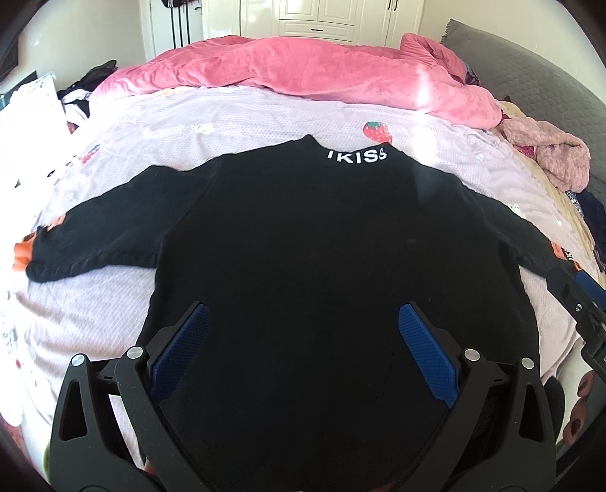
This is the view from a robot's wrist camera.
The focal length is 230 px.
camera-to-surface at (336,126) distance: 374 mm
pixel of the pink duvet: (303,72)
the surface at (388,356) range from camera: 159 mm
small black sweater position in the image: (303,246)
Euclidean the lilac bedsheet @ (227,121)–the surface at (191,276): 309 mm
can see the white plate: no
